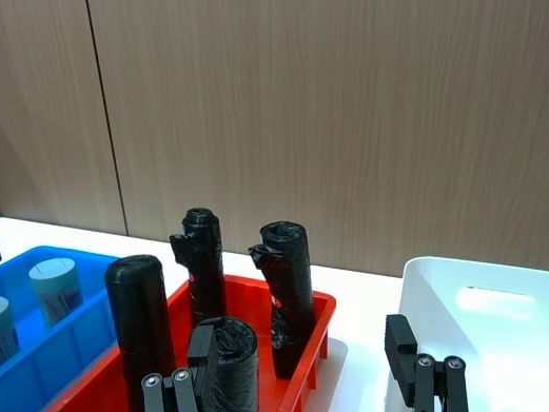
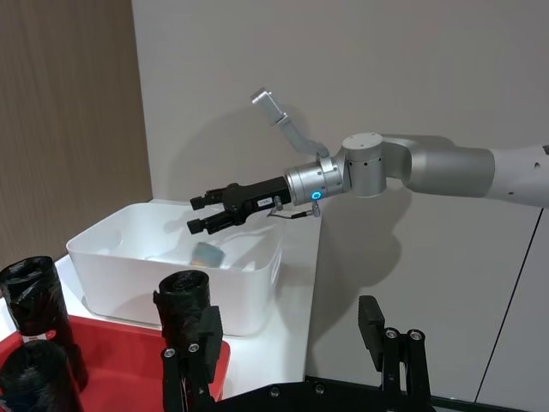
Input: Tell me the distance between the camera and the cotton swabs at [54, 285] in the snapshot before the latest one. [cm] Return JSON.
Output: {"answer_cm": 48.3}
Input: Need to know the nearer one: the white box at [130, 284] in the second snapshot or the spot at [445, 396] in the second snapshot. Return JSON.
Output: {"answer": "white box at [130, 284] in the second snapshot"}
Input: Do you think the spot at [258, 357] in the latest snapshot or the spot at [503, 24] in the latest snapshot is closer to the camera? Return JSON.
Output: {"answer": "spot at [258, 357] in the latest snapshot"}
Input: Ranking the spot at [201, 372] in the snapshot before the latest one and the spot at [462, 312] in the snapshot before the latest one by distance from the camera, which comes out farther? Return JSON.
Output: {"answer": "spot at [462, 312] in the snapshot before the latest one"}
